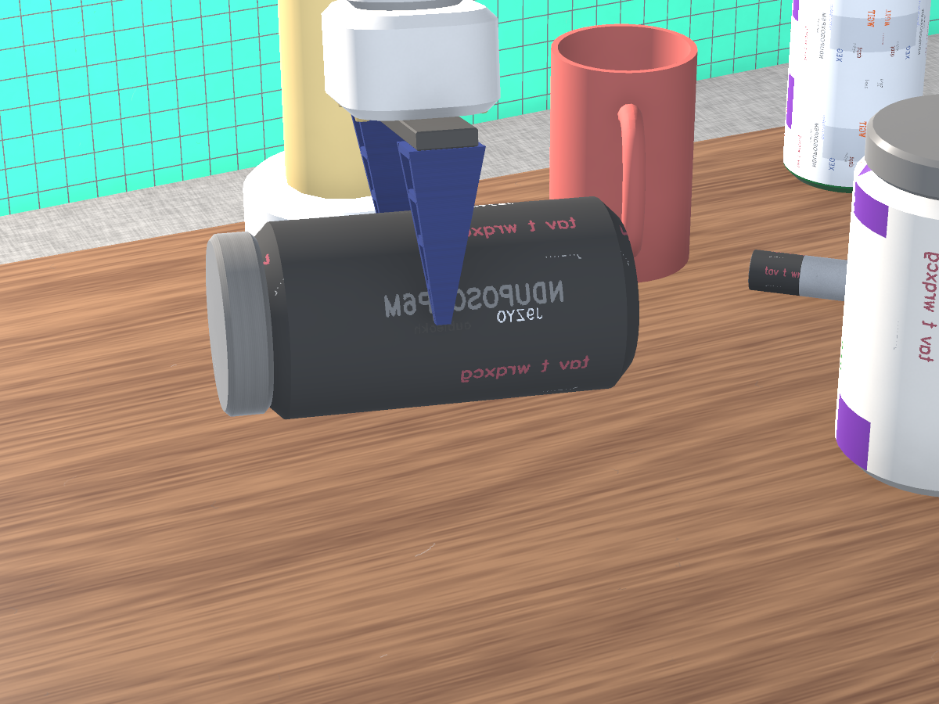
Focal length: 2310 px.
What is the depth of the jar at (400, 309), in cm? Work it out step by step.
True size ≈ 14.5 cm
Edges: (209, 326), (638, 289)
Size in the image = √((638 - 209)² + (326 - 289)²) = 431 px
Depth = focal length · true size / size in the image = 2310 · 14.5 / 431 = 77.7 cm
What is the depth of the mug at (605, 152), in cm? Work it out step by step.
True size ≈ 6.4 cm
Edges: (550, 151), (692, 154)
Size in the image = √((692 - 550)² + (154 - 151)²) = 142 px
Depth = focal length · true size / size in the image = 2310 · 6.4 / 142 = 104.1 cm
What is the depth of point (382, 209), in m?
0.81
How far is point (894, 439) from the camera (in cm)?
86.7
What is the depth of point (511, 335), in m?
0.76
